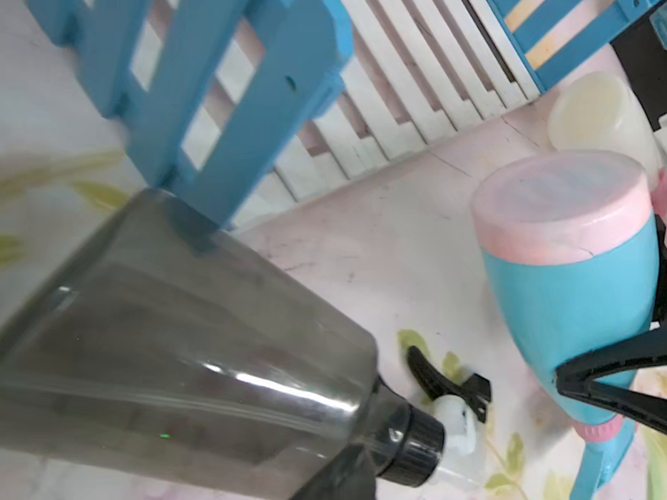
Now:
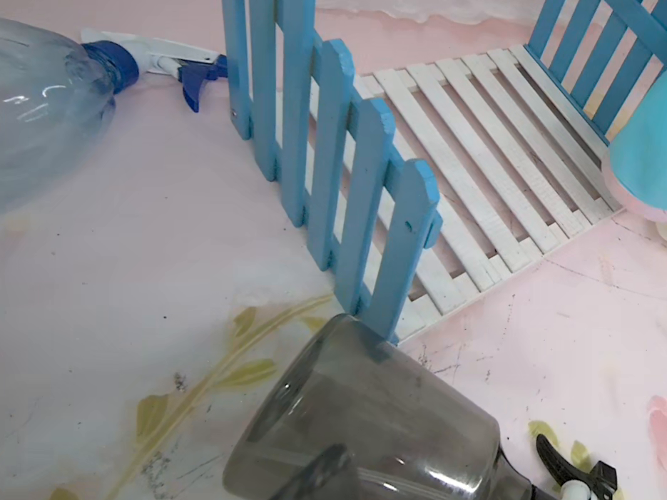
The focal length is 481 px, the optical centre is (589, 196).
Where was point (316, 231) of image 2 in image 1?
[99, 59]
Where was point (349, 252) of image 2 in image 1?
[166, 100]
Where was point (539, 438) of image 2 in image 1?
[411, 349]
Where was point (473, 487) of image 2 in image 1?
[342, 411]
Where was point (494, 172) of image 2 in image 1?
[370, 31]
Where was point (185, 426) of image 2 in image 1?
out of view
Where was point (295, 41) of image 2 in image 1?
out of view
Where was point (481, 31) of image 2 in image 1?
out of view
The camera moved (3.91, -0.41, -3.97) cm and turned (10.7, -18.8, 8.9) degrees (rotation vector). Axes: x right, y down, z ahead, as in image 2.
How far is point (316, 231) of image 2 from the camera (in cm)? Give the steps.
In image 1: (99, 59)
Lens distortion: small, but non-square pixels can throw off triangulation
Depth by eye ≈ 30.6 cm
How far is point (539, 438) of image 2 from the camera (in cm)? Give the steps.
In image 1: (411, 349)
Lens distortion: small, but non-square pixels can throw off triangulation
Depth by eye ≈ 31.4 cm
